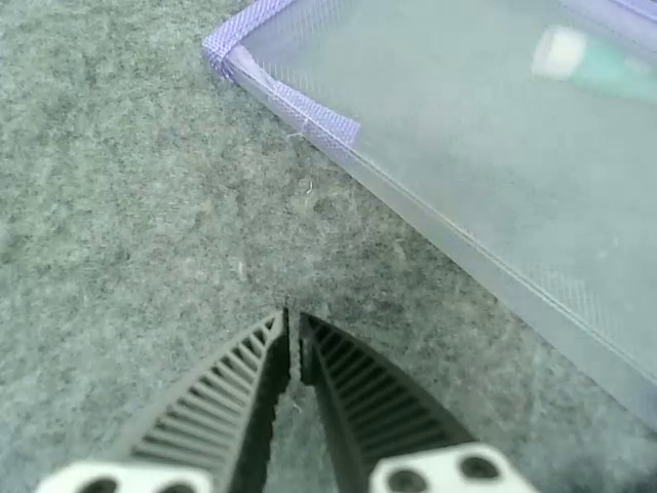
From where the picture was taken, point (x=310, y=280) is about 0.163 m away.
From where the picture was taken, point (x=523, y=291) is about 0.170 m away.
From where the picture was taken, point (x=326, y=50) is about 0.195 m away.
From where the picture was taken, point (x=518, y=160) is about 0.188 m away.
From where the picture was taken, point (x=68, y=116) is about 0.173 m away.
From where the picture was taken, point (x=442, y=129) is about 0.189 m away.
